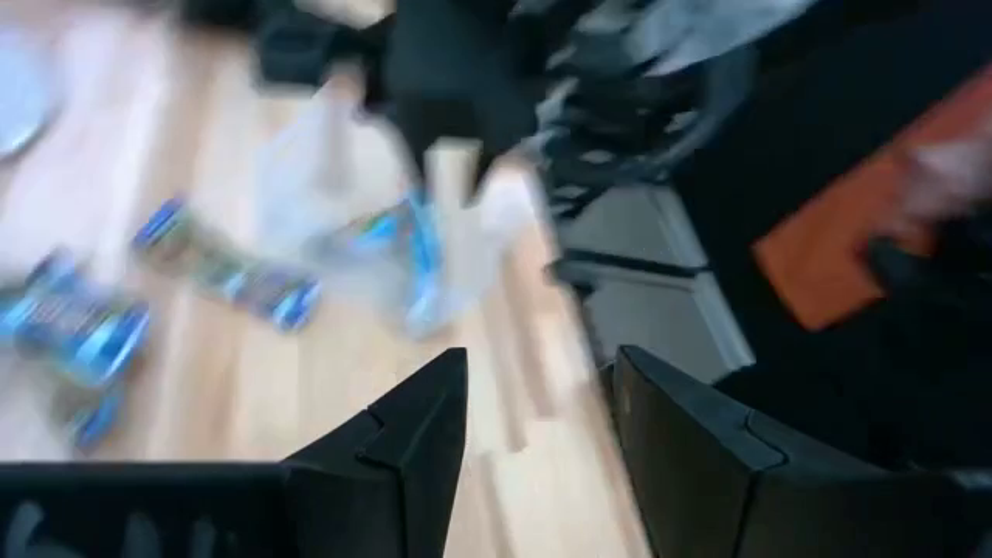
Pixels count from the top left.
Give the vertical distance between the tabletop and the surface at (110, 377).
0.027 m.
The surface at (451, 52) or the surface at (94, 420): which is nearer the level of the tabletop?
The surface at (94, 420).
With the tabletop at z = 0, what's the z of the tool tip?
0.284 m.
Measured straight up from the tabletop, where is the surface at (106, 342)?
0.030 m.
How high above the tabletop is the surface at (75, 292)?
0.036 m.
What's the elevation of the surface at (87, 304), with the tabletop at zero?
0.036 m.
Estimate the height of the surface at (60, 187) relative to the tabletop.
0.000 m.
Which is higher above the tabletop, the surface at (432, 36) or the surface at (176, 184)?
The surface at (432, 36).
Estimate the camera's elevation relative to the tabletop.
0.367 m.
